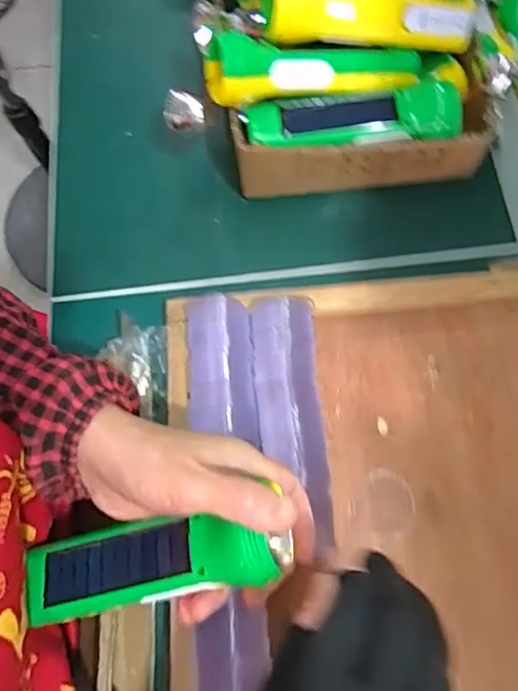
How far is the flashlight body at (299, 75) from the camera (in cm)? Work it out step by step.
Edge pixels: (202, 57), (414, 84)
Actual size: about 16.1 cm
Apparent size = sqrt((414 - 202)^2 + (84 - 57)^2) = 214 px
Focal length: about 580 px
Distance from the camera = focal length * actual size / apparent size = 580 * 16.1 / 214 = 43.6 cm
